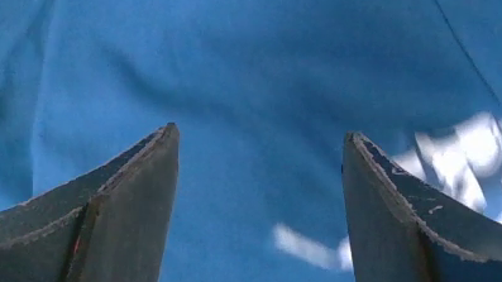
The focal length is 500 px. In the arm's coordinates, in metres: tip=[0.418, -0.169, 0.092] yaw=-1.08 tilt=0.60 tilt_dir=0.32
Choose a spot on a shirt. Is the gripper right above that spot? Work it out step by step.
Shirt: pixel (257, 4)
Where the gripper would land: (247, 71)
Offset right in the picture ≈ 0.004 m
Offset up in the picture ≈ 0.031 m
Picture right, in the arm's axes = (cos(yaw), sin(yaw)) = (cos(-1.08), sin(-1.08)) = (0.471, -0.882)
Picture up, in the arm's axes = (-sin(yaw), cos(yaw)) = (0.882, 0.471)
Move = offset right × picture right + offset up × picture up = 0.004 × (0.471, -0.882) + 0.031 × (0.882, 0.471) = (0.029, 0.011) m
Goal = tip + move = (0.418, -0.169) + (0.029, 0.011) = (0.447, -0.158) m
Length of the move = √(0.029² + 0.011²) = 0.031 m
Lined up (within 0.02 m)? 0.031 ≥ 0.02, so no
